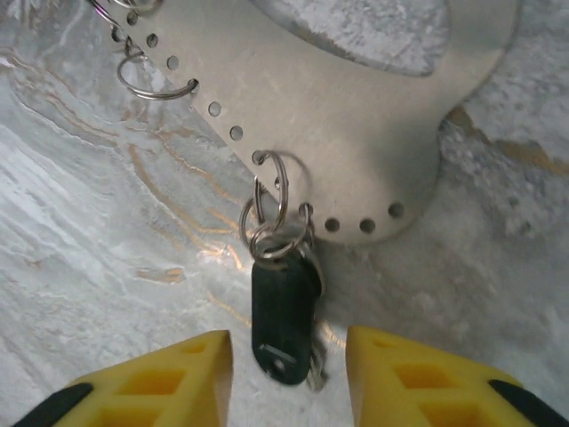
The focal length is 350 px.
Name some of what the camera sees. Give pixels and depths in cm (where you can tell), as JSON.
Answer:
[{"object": "grey perforated plate", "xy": [373, 124], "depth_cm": 9.2}, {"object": "keyring", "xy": [271, 200]}, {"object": "black-headed key", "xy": [283, 316], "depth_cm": 10.4}]

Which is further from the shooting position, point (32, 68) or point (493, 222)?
point (32, 68)

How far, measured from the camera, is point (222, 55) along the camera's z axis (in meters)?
0.11

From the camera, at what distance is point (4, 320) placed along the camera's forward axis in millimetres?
187

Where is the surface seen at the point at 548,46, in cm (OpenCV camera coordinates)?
(5.7, -3.6, 7.5)

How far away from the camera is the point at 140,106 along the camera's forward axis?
0.402 ft

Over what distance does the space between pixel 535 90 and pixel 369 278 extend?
6.1cm

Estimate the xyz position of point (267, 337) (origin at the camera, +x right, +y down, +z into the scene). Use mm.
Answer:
(-6, 39, 109)

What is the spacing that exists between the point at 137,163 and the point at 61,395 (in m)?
0.09

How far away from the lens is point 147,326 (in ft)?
0.47

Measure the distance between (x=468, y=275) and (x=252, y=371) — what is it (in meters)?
0.08

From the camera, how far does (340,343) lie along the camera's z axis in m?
0.11

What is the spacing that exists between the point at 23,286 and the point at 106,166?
0.302 ft

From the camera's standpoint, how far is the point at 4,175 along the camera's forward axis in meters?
0.16

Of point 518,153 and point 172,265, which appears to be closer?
point 518,153

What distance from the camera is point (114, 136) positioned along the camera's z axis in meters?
0.13

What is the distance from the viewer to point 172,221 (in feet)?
0.41

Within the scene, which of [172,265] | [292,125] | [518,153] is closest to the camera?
[518,153]
